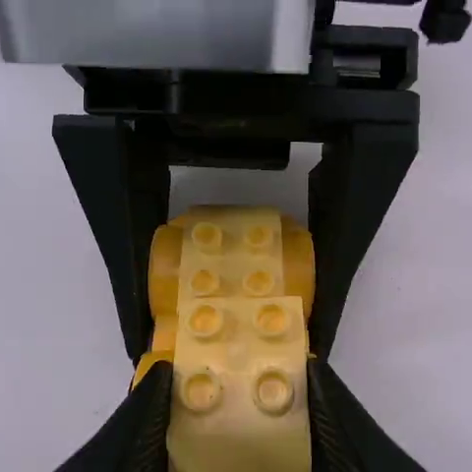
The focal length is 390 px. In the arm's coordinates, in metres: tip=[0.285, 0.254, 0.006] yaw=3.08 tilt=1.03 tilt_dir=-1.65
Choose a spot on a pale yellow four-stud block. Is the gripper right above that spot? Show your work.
Pale yellow four-stud block: at (239, 443)
Going straight down, the gripper lands at: (244, 381)
Gap right in the image: about -0.001 m
Gap up in the image: about -0.014 m
Image right, in the arm's axes = (cos(yaw), sin(yaw)) = (cos(3.08), sin(3.08)) = (-0.998, 0.062)
Image up, in the arm's axes = (-sin(yaw), cos(yaw)) = (-0.062, -0.998)
Move = gap right * image right + gap up * image up = -0.001 * (-0.998, 0.062) + (-0.014) * (-0.062, -0.998) = (0.002, 0.014) m
New position = tip + move = (0.285, 0.254) + (0.002, 0.014) = (0.287, 0.268) m
Length of the move = sqrt(0.002^2 + 0.014^2) = 0.014 m
Lined up (within 0.02 m)? 0.014 < 0.02, so yes
